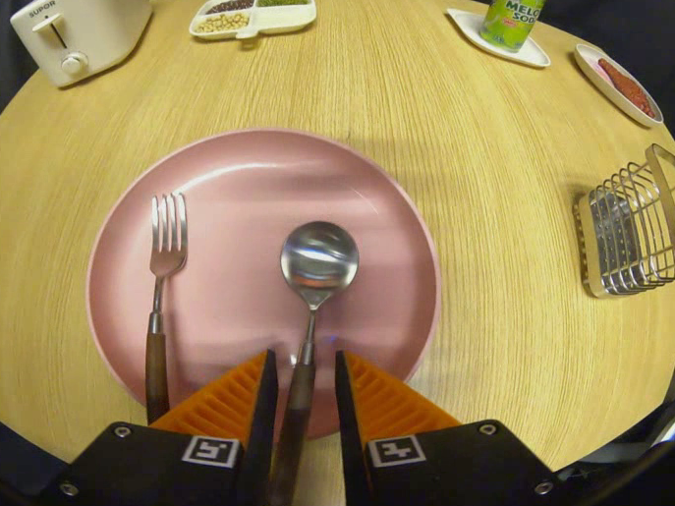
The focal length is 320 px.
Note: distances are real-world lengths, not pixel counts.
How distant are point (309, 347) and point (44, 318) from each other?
20.7 cm

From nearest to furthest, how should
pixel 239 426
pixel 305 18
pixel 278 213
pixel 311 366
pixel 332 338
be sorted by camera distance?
pixel 239 426 → pixel 311 366 → pixel 332 338 → pixel 278 213 → pixel 305 18

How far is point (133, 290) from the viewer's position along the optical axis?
0.556 ft

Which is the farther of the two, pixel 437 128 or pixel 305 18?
pixel 305 18

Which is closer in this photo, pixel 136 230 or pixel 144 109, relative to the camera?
pixel 136 230

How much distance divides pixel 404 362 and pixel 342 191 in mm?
121

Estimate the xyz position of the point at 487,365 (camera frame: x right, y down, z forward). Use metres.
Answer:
(0.095, 0.082, 0.175)

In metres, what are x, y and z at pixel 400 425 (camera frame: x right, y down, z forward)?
(0.022, 0.065, 0.090)

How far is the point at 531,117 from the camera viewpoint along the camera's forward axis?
0.814 ft

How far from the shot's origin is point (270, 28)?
0.261 meters

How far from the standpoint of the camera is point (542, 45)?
31.5cm

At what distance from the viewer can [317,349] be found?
0.170 meters

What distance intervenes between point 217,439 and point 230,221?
0.151m

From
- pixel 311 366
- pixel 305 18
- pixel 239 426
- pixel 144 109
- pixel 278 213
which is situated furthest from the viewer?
pixel 305 18

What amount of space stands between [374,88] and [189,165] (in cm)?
17.8

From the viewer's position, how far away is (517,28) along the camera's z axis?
0.806 feet

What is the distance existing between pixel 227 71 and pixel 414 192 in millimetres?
226

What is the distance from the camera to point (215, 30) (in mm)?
261

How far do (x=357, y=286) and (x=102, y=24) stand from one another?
38.8 cm

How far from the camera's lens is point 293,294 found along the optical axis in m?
0.182

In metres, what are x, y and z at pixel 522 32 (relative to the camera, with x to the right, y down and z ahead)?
(0.238, -0.295, 0.250)

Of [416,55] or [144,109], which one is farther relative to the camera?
[416,55]

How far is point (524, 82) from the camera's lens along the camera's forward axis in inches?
10.63
